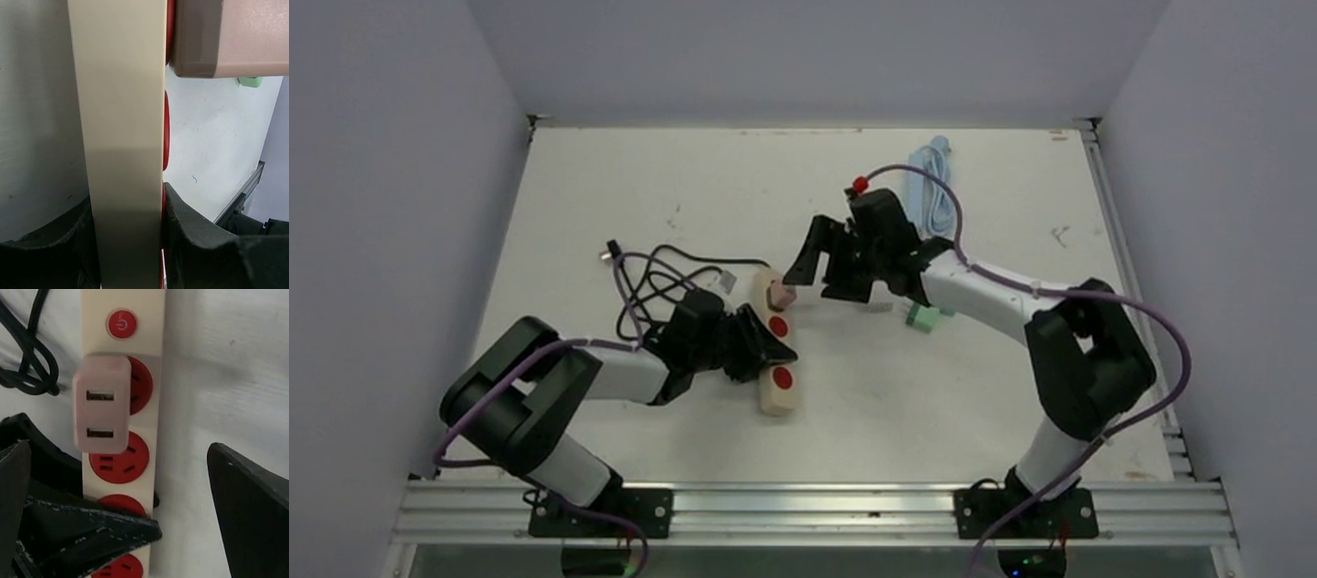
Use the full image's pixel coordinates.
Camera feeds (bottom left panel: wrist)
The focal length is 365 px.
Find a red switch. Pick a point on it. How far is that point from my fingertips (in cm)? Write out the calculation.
Where the fingertips would meet: at (118, 452), depth ≈ 14.9 cm
Red switch: at (124, 323), depth ≈ 19.3 cm
Ahead = object depth - fingertip depth = 19.3 - 14.9 = 4.4 cm
Right of the fingertips ≈ 0.3 cm
Down from the fingertips ≈ -6.3 cm
Total distance = sqrt(ahead^2 + right^2 + down^2) = sqrt(4.4^2 + 0.3^2 + (-6.3)^2) = 7.7 cm
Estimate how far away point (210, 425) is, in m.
0.223
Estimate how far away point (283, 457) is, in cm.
20.0
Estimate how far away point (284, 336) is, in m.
0.180
